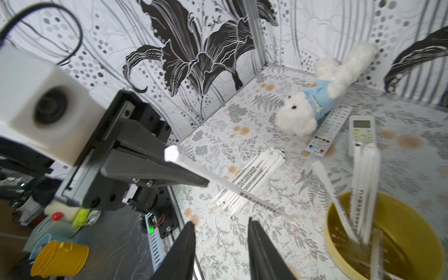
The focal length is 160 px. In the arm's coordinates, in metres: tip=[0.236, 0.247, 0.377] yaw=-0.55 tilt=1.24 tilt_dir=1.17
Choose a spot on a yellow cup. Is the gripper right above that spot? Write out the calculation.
Yellow cup: at (399, 245)
Where the gripper would land: (288, 278)
Offset right in the picture ≈ 0.192 m
Offset up in the picture ≈ 0.032 m
Picture right, in the arm's axes = (cos(yaw), sin(yaw)) = (cos(-0.55), sin(-0.55)) = (0.853, -0.523)
Picture up, in the arm's axes = (-sin(yaw), cos(yaw)) = (0.523, 0.853)
Move = offset right × picture right + offset up × picture up = 0.192 × (0.853, -0.523) + 0.032 × (0.523, 0.853) = (0.181, -0.073) m
Goal = tip + move = (0.236, 0.247) + (0.181, -0.073) = (0.417, 0.174) m
Distance to move = √(0.181² + (-0.073)²) = 0.195 m
Lined up (within 0.02 m)? 0.195 ≥ 0.02, so no
